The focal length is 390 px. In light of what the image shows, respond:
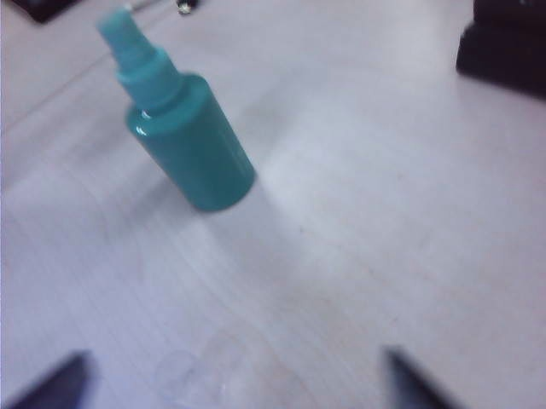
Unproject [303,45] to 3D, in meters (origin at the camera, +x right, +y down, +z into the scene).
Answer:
(0.021, -0.129, 0.318)

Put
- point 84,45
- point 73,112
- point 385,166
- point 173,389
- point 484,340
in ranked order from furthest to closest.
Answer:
point 84,45
point 73,112
point 385,166
point 173,389
point 484,340

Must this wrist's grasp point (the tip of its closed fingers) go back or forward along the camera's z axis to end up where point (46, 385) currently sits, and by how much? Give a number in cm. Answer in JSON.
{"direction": "back", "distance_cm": 1.7}

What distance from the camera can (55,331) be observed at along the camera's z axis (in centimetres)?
22.6

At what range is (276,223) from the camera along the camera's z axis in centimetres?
22.1

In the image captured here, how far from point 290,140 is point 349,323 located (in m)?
0.129

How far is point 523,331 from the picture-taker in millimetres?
154

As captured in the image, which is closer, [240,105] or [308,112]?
[308,112]

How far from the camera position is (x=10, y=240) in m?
0.286

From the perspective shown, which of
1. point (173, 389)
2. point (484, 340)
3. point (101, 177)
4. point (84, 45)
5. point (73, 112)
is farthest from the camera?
point (84, 45)

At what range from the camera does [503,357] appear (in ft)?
0.495

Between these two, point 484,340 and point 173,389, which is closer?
point 484,340

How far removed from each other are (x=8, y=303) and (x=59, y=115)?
198 mm

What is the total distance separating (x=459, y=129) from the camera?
220 millimetres

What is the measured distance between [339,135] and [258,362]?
0.143m

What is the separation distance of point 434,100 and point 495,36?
0.147 ft

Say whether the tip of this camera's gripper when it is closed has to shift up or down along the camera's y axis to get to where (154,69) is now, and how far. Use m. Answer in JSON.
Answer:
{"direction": "up", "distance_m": 0.096}

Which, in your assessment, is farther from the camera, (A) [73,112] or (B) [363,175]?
(A) [73,112]

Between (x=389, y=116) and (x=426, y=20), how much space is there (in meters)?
0.100

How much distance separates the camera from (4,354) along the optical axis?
22.7cm

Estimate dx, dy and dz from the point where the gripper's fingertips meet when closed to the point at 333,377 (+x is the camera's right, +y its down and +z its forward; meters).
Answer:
(0.033, 0.037, 0.070)

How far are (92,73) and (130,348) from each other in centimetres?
31.4

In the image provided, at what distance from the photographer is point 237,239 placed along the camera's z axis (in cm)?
22.3

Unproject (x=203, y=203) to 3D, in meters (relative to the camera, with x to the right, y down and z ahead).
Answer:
(-0.045, 0.000, 0.233)

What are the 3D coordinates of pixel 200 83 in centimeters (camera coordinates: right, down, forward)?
(-3.8, -5.9, 19.2)

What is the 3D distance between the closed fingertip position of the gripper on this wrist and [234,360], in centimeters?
9.6

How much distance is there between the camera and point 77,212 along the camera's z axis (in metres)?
0.281
